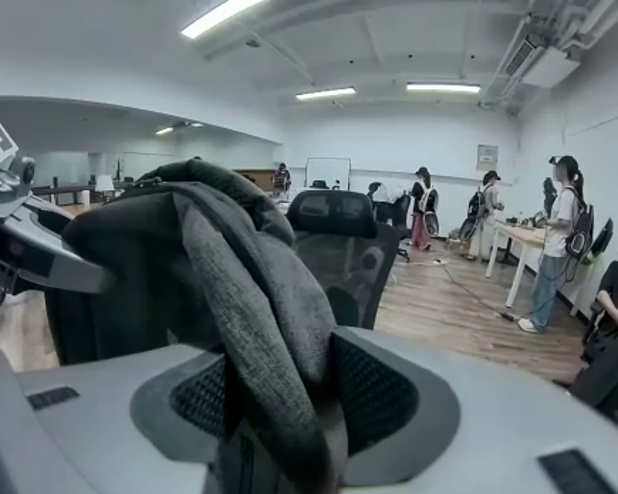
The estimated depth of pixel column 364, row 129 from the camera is 490.8 cm.
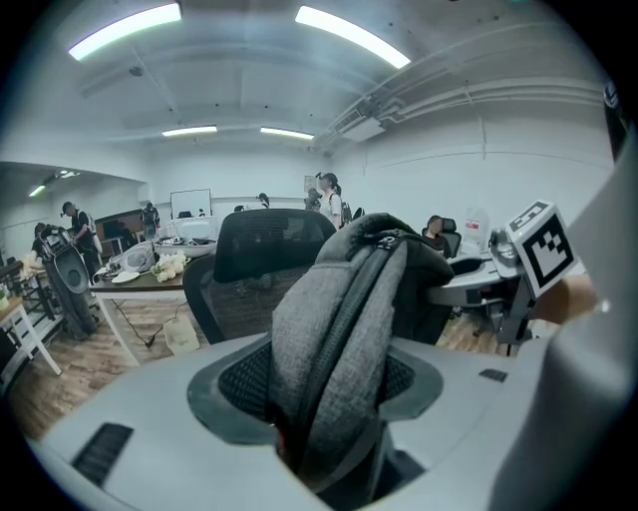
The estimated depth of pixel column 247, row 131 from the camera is 323.5 cm.
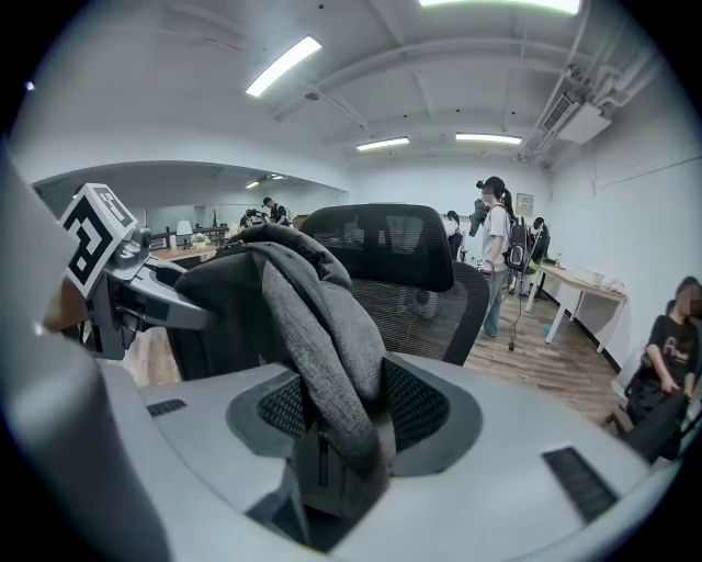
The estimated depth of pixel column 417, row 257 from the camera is 31.1 cm.
